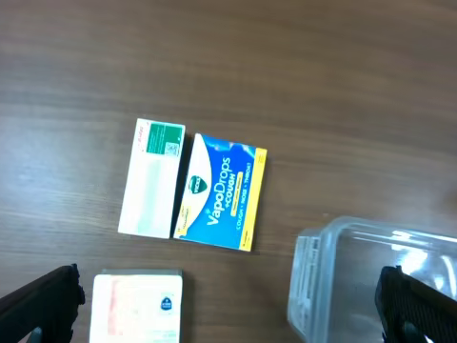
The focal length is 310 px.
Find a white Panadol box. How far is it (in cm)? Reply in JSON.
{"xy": [146, 217], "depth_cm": 30.9}
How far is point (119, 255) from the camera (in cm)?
32.1
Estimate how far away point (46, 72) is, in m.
0.344
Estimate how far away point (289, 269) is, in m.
0.348
